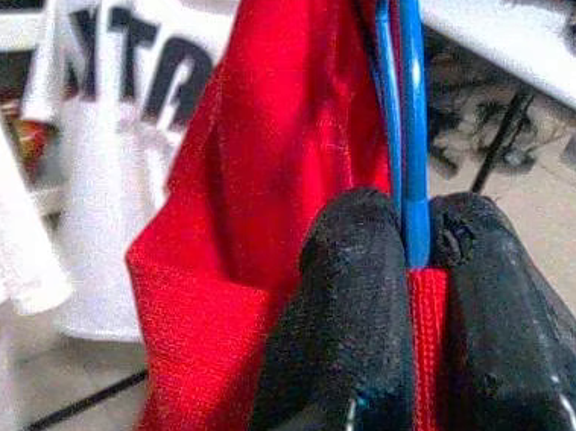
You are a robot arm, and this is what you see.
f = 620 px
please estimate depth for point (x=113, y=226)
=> 77.6 cm
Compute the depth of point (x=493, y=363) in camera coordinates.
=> 6.0 cm
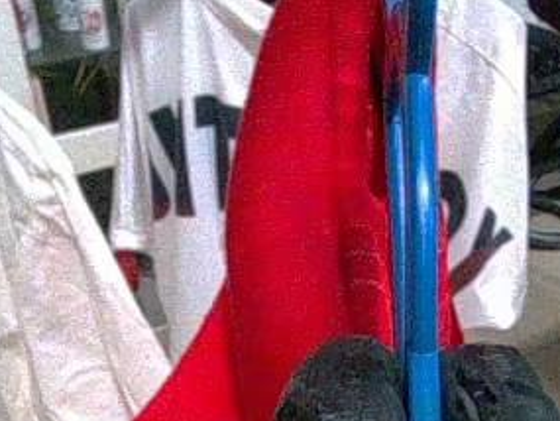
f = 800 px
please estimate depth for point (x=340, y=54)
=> 14.6 cm
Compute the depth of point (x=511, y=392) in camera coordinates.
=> 7.8 cm
